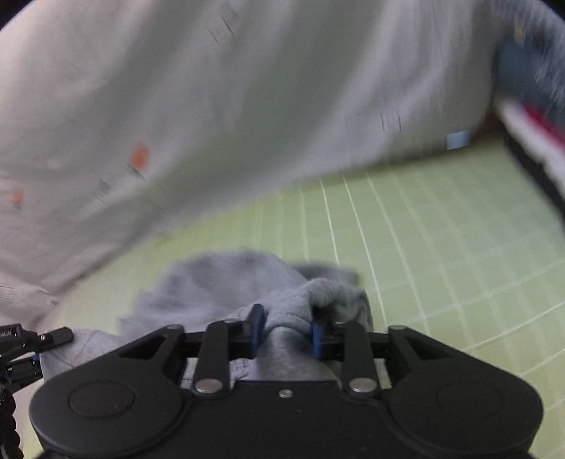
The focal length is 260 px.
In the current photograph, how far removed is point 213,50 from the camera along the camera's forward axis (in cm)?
27.7

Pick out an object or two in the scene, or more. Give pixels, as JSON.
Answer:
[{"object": "hoodie", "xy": [230, 279]}]

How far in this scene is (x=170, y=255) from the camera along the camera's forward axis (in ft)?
1.413

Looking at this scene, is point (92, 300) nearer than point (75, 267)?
Yes

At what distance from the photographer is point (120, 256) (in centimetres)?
52.1

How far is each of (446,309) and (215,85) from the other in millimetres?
400

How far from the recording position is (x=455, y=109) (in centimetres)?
26.5

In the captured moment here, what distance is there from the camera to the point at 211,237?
0.416 metres

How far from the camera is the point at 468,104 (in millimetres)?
255

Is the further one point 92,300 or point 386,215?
point 92,300

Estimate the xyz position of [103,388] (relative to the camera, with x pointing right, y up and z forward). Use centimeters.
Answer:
(-4.5, -3.4, 4.5)

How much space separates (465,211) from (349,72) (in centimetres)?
23.1

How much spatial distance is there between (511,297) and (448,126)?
243 mm

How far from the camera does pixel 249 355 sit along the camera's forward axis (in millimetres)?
89

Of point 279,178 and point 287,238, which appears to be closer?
point 287,238

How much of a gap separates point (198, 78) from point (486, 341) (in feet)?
1.521

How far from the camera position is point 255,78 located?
312mm

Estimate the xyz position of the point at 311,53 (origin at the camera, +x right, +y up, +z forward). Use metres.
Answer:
(0.032, 0.256, 0.280)
